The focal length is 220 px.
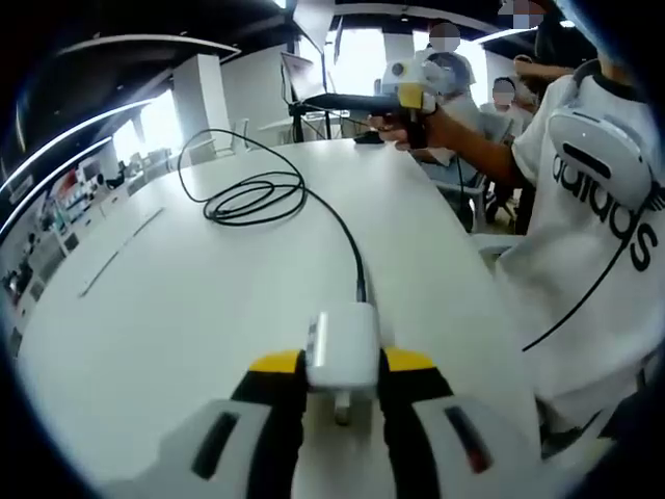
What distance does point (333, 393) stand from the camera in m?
0.08

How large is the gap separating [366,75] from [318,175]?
5.03m

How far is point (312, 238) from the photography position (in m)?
0.23

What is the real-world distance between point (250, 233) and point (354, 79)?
5.16 m

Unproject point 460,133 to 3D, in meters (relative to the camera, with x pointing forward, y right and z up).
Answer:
(0.296, 0.215, 0.200)

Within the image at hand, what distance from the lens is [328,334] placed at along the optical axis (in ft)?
0.32

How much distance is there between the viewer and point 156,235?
29.2 centimetres

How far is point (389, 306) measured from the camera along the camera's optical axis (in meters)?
0.15

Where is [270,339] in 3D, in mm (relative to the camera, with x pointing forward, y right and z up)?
(142, -47, -64)

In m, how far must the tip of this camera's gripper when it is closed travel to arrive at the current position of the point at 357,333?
0.03

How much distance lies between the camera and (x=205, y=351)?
13.2cm

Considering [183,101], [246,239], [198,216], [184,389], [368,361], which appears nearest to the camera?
[368,361]

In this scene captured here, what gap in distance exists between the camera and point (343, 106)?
258mm

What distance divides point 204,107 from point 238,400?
474.0 centimetres

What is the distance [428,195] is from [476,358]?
0.751 feet

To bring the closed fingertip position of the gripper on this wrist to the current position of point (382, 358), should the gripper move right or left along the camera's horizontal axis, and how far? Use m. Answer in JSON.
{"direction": "right", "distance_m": 0.024}

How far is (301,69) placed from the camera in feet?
2.33

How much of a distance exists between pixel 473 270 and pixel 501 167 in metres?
0.31

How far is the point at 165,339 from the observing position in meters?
0.14

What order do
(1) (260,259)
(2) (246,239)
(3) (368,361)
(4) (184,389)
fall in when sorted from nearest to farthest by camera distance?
(3) (368,361)
(4) (184,389)
(1) (260,259)
(2) (246,239)

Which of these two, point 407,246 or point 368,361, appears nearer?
point 368,361

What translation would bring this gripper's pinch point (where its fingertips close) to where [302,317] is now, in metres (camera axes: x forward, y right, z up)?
(0.031, -0.022, 0.000)

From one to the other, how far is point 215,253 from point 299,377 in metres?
0.20

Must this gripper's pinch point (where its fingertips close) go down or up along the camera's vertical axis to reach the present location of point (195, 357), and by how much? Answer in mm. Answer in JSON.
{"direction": "down", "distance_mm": 33}

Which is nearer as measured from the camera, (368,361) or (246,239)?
(368,361)

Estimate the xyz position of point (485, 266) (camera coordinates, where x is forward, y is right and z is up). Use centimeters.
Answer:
(16.7, 13.7, -1.6)

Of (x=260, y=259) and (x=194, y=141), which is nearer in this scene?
(x=260, y=259)
